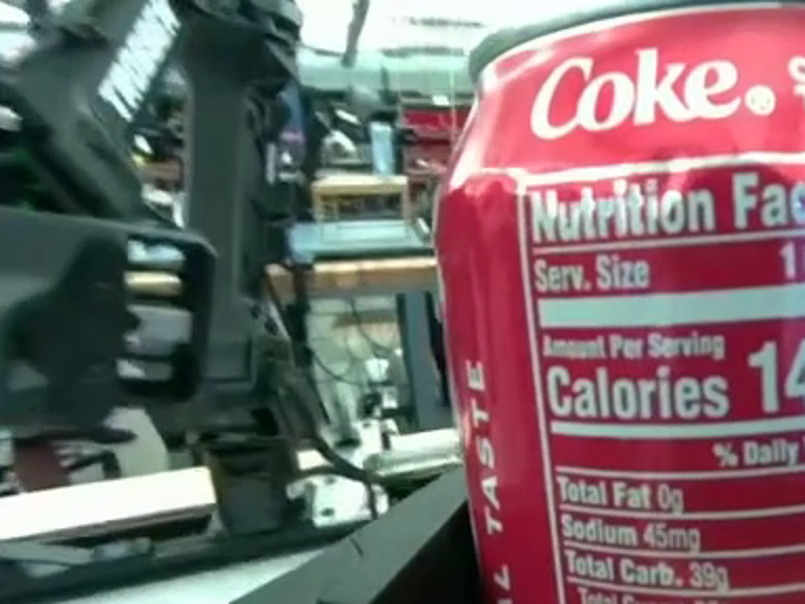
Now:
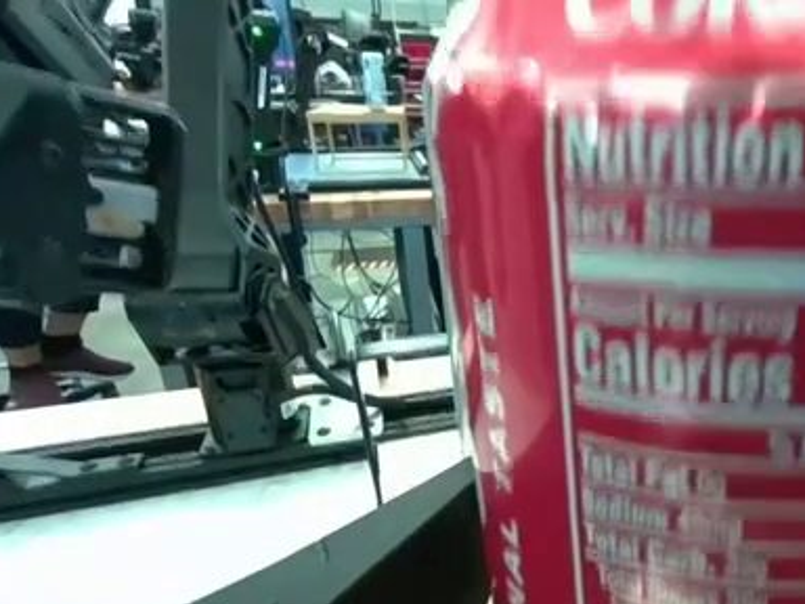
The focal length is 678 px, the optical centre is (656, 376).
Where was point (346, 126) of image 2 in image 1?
[352, 197]
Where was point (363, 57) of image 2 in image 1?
[372, 130]
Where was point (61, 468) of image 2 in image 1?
[70, 556]
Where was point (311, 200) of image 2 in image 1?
[316, 270]
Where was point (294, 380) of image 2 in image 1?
[300, 462]
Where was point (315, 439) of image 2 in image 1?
[320, 520]
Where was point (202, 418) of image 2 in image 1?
[208, 501]
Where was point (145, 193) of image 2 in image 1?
[180, 316]
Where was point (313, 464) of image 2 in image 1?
[317, 544]
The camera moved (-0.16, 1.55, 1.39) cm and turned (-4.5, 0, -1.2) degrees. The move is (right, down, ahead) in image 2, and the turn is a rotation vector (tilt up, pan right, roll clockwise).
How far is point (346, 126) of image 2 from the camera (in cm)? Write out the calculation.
Same point in image 1: (352, 197)
Lens distortion: small
Corrected for the turn = (352, 197) rotated by (4.5, 0, 1.2) degrees = (349, 132)
Parallax in y = 132 - 126 = 6 px, too small to triangulate
Estimated depth ≈ 218.6 cm
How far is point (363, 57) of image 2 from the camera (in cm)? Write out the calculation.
Same point in image 1: (372, 130)
Lens distortion: small
Corrected for the turn = (372, 130) rotated by (4.5, 0, 1.2) degrees = (369, 62)
Parallax in x = 369 - 363 = 6 px, too small to triangulate
Estimated depth ≈ 223.6 cm
